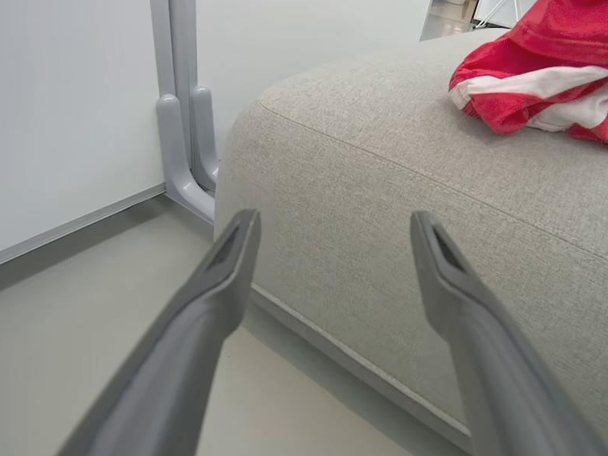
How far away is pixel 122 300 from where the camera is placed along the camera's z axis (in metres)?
0.58

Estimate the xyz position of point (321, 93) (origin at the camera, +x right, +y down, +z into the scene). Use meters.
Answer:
(0.019, -0.143, 0.390)

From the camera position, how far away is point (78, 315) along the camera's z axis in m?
0.55

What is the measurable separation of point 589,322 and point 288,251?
26.5 cm

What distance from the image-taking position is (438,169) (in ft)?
1.02

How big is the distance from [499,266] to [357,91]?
0.735ft

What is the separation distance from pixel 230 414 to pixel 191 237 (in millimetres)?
330

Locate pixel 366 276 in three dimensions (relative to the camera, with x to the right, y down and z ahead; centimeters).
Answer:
(5.8, 4.4, 34.7)

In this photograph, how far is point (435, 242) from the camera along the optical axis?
0.298ft

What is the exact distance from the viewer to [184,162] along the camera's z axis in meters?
0.67

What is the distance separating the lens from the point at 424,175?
31.2 cm

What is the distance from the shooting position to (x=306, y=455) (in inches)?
17.40

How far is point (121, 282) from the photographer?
600 millimetres

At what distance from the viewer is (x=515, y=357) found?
63 millimetres

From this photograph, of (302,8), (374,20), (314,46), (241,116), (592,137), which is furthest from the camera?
(374,20)

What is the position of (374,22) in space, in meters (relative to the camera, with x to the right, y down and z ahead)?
(0.193, -0.564, 0.984)

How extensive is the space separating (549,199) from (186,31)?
55.9 centimetres

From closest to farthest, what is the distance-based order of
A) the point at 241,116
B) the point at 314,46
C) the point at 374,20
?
the point at 241,116
the point at 314,46
the point at 374,20

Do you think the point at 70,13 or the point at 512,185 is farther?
the point at 70,13

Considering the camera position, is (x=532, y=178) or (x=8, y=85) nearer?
(x=532, y=178)

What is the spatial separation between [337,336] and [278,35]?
603 millimetres

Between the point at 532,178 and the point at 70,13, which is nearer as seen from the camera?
the point at 532,178

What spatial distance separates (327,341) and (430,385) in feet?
0.40
